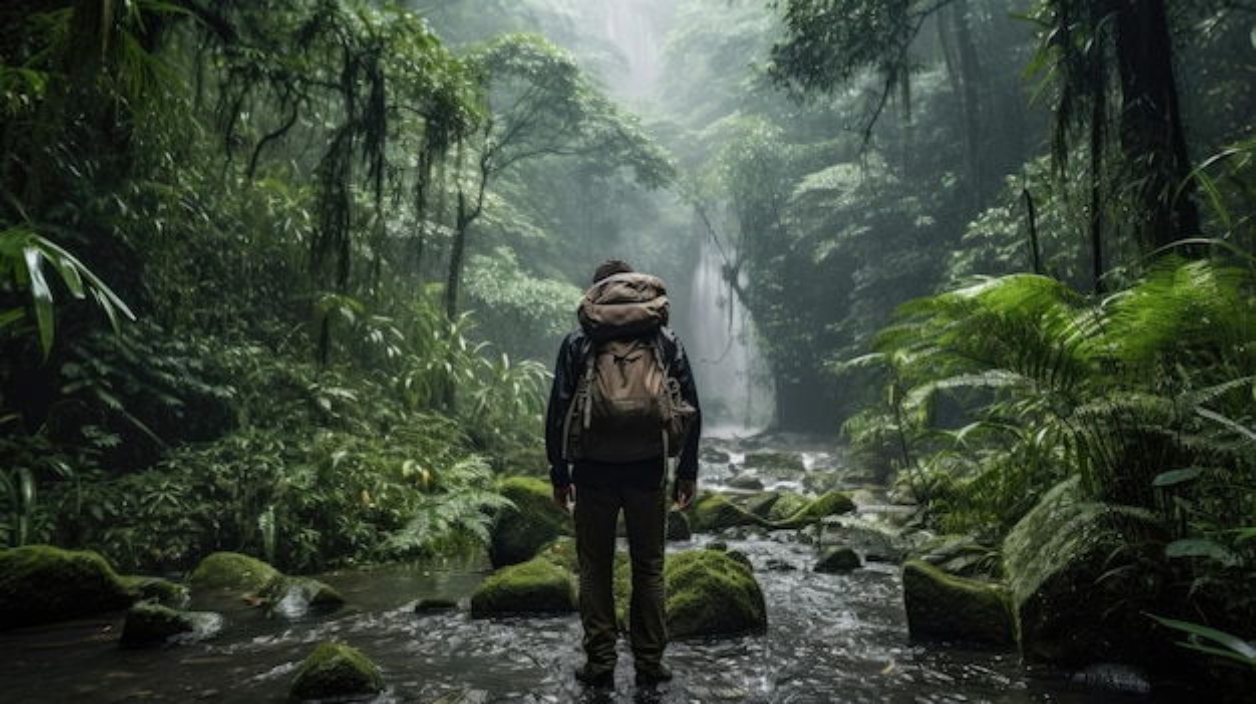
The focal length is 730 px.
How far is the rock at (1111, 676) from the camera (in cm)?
318.0
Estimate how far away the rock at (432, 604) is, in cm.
498.4
